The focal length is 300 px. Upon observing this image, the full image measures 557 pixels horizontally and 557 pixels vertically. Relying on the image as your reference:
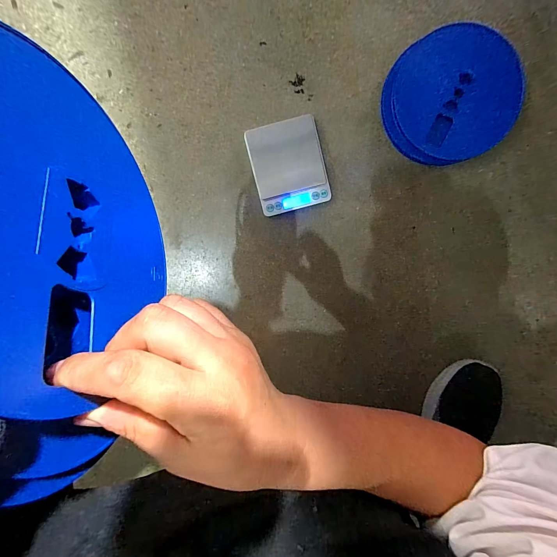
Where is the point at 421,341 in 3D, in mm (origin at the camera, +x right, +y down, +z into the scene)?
(232, 102, 482)

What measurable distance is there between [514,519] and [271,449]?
0.553 feet

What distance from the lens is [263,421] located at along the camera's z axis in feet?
0.516

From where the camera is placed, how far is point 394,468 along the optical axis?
210mm

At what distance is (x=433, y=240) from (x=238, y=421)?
0.436m

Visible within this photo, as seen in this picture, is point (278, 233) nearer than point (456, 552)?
No

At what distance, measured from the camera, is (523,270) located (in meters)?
0.469

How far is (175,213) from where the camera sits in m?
0.459

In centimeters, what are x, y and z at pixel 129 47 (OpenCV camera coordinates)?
(-21.6, -33.4, 42.9)

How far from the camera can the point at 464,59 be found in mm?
405

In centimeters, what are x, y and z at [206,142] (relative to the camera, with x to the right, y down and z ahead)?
(-10.9, -20.4, 44.6)

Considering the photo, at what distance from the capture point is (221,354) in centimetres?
14.6

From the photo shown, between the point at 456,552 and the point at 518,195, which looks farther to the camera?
the point at 518,195

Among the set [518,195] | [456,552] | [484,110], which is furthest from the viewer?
[518,195]

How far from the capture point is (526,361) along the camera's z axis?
48.8 centimetres

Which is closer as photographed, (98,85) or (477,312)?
(98,85)

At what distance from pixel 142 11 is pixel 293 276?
17.30 inches

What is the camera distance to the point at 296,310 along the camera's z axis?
0.481 m

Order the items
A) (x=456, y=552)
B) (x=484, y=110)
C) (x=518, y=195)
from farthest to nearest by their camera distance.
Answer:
1. (x=518, y=195)
2. (x=484, y=110)
3. (x=456, y=552)

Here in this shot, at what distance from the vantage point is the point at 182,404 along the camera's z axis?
0.127 meters

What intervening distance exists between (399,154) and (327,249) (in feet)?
0.574

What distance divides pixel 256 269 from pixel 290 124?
0.217 meters

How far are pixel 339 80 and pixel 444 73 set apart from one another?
143 mm
